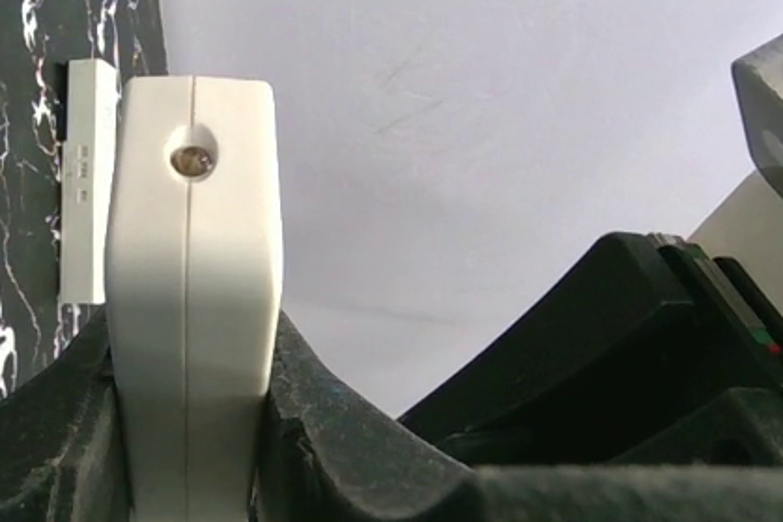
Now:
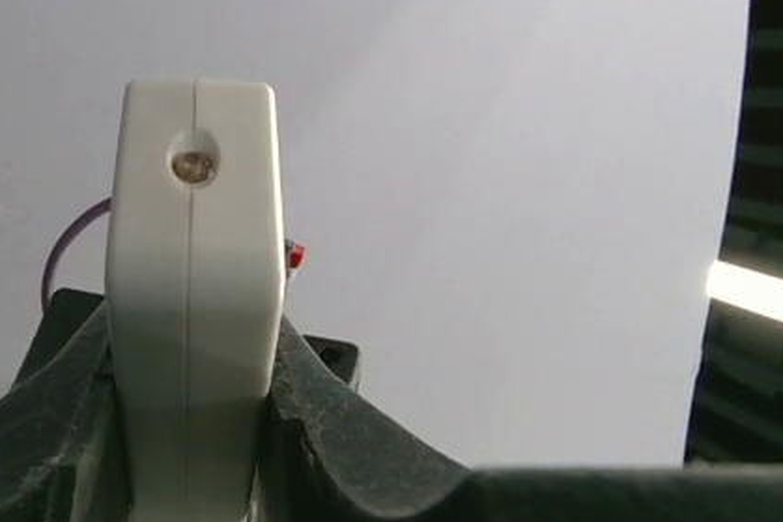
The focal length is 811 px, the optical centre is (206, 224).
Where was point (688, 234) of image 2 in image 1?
out of view
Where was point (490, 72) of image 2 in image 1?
out of view
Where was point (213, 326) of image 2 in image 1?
moved
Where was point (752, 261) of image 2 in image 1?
out of view
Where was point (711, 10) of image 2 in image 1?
out of view
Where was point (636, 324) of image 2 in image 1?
out of view
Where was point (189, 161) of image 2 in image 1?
moved
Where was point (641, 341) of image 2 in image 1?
out of view
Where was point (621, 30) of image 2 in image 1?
out of view
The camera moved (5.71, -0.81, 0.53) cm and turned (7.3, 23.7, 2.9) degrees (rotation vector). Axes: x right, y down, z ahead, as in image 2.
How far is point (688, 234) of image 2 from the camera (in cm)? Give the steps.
In image 1: out of view, so can't triangulate
Depth by eye ≈ 83.4 cm
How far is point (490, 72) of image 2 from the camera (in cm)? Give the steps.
In image 1: out of view, so can't triangulate
Depth by eye ≈ 77.5 cm
